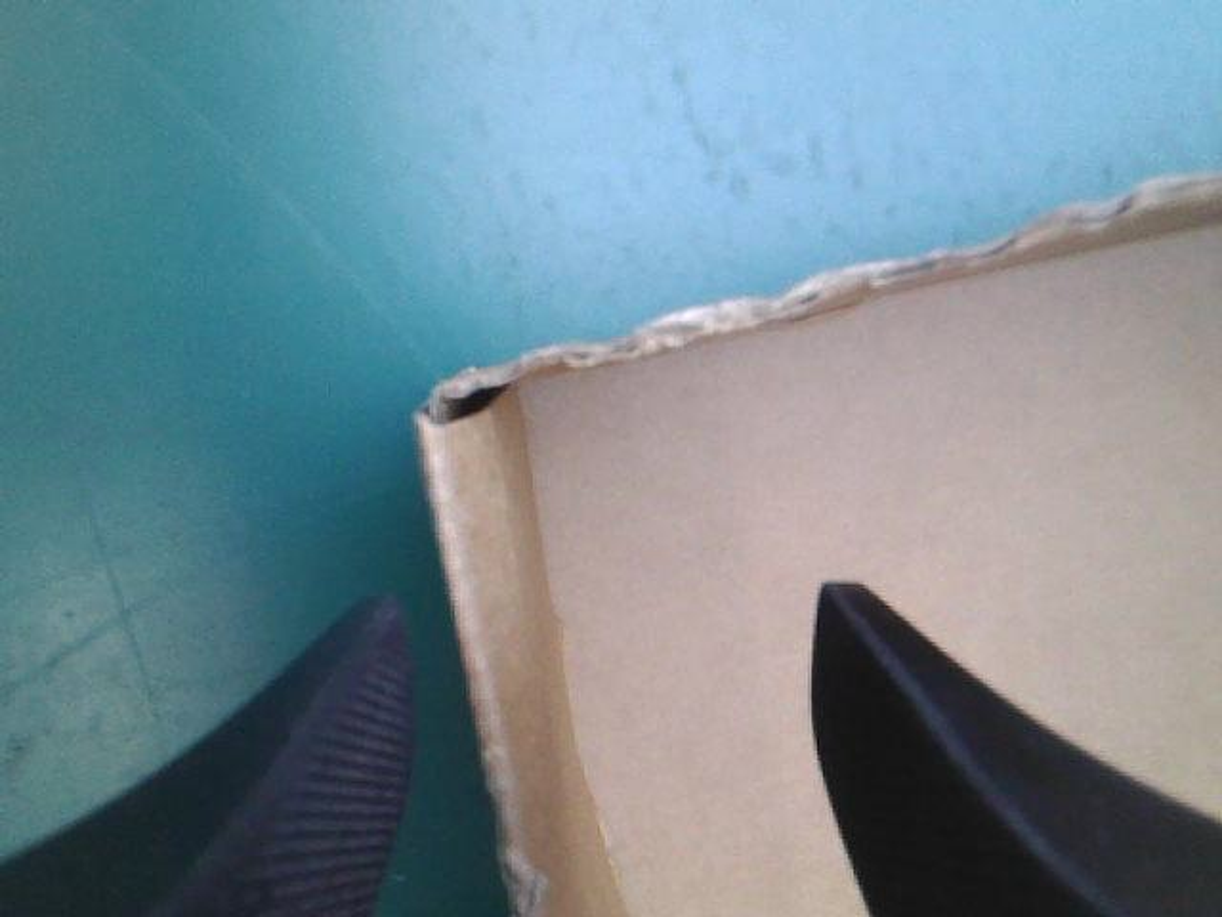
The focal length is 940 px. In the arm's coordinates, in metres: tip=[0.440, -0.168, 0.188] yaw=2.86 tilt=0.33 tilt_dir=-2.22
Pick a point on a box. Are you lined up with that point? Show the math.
Box: at (974, 434)
Going straight down, the gripper lands at: (555, 519)
Error right in the picture ≈ 0.104 m
Error up in the picture ≈ 0.018 m
Picture right, in the arm's axes = (cos(yaw), sin(yaw)) = (cos(2.86), sin(2.86)) = (-0.961, 0.278)
Picture up, in the arm's axes = (-sin(yaw), cos(yaw)) = (-0.278, -0.961)
Move = error right × picture right + error up × picture up = 0.104 × (-0.961, 0.278) + 0.018 × (-0.278, -0.961) = (-0.105, 0.012) m
New position = tip + move = (0.440, -0.168) + (-0.105, 0.012) = (0.335, -0.156) m
Length of the move = √((-0.105)² + 0.012²) = 0.106 m
Lined up (within 0.02 m)? 0.106 ≥ 0.02, so no
